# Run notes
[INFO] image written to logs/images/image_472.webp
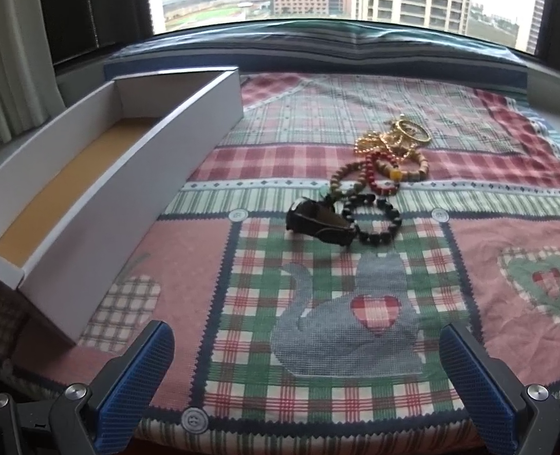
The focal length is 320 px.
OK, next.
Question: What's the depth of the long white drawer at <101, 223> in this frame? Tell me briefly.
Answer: Around 28.1 cm.

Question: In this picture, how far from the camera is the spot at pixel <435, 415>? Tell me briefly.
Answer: 19.0 cm or so.

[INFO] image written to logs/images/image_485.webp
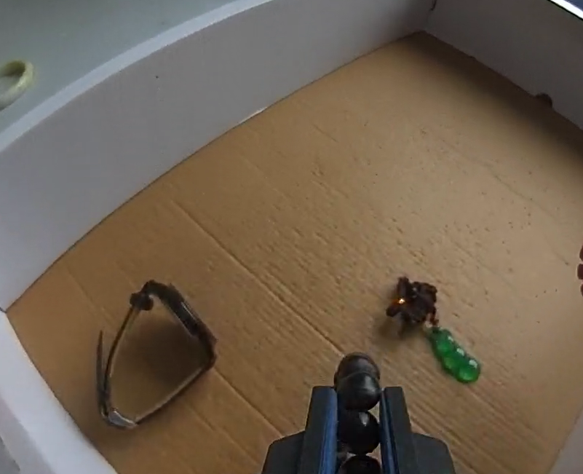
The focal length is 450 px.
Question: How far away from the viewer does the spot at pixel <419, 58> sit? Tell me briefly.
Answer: That's 37.3 cm.

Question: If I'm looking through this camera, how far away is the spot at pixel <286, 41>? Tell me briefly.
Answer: Its depth is about 28.7 cm.

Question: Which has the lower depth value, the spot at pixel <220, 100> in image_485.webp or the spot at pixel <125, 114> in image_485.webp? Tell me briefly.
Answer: Closer: the spot at pixel <125, 114> in image_485.webp

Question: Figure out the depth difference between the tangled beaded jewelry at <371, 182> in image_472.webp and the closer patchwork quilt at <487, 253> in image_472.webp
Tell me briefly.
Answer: About 9.3 cm further away.

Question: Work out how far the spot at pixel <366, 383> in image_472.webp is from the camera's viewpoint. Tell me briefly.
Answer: Estimated at 22.0 cm.

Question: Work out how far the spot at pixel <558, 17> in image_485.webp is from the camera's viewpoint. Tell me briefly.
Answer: It's roughly 29.5 cm from the lens.

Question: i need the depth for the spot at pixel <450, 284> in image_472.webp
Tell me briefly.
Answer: It's roughly 27.7 cm from the lens.

